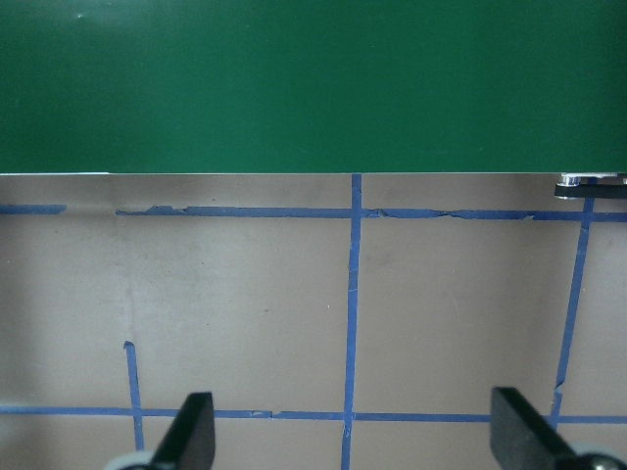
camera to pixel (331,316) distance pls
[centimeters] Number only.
49.7
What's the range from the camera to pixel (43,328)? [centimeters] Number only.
50.4
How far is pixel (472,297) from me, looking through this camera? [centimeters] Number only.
48.9
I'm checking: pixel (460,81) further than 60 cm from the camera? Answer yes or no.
No
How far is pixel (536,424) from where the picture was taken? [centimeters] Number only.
12.0
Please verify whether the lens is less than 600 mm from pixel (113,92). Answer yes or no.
Yes
